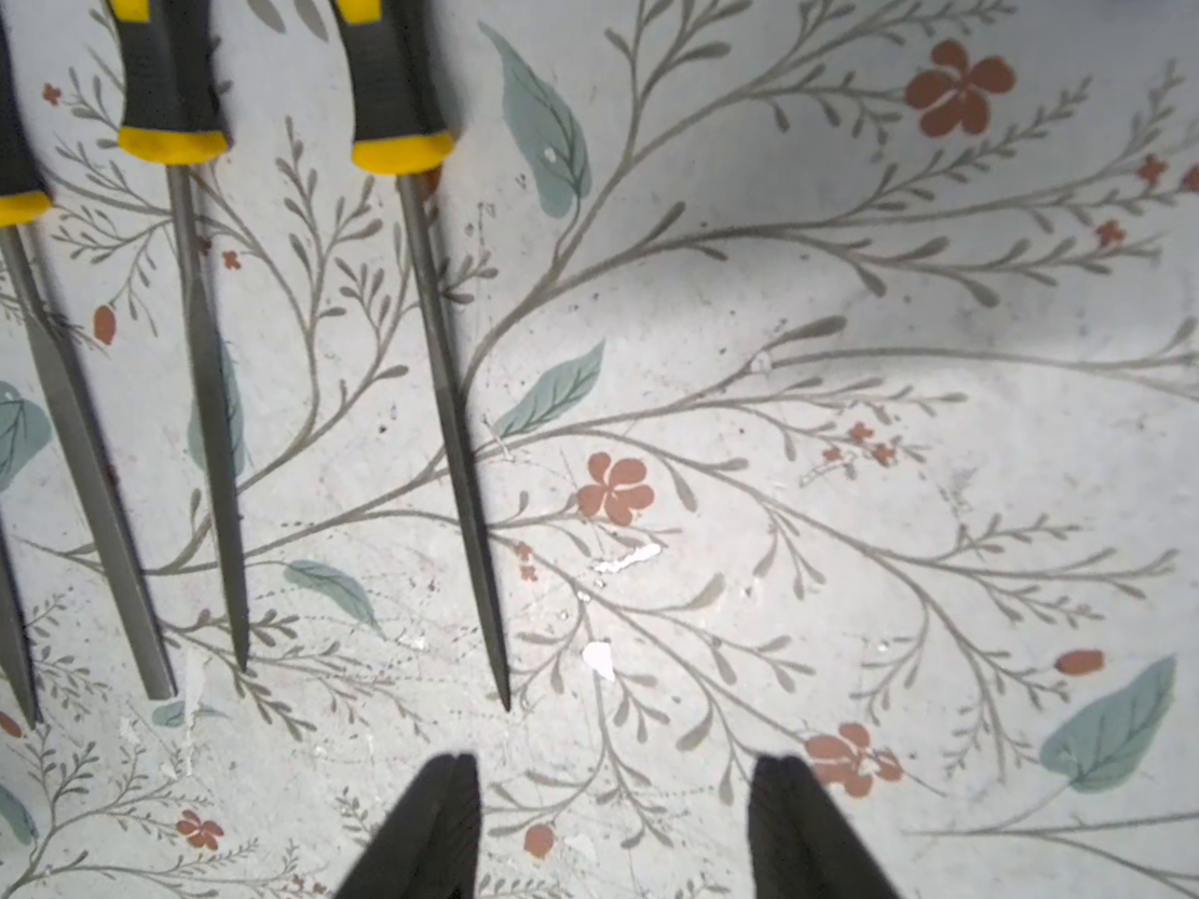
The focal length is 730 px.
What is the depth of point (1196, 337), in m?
0.120
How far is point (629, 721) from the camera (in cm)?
16.6
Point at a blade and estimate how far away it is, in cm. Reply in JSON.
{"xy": [59, 372], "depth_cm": 16.4}
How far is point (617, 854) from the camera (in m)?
0.179
